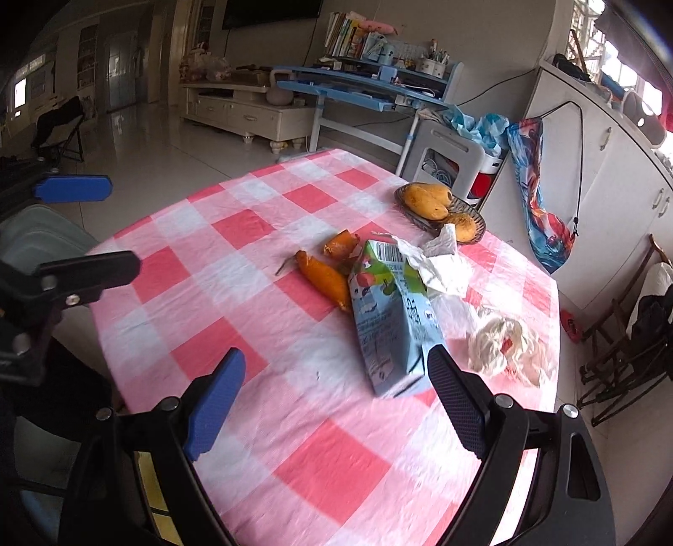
camera-to-pixel (337, 189) distance ... 35.7 centimetres
pixel (189, 193) camera distance ... 101.5 centimetres
distant one of pixel (251, 102), pixel (172, 403) ... pixel (251, 102)
pixel (331, 153) distance from lens ... 44.0 centimetres
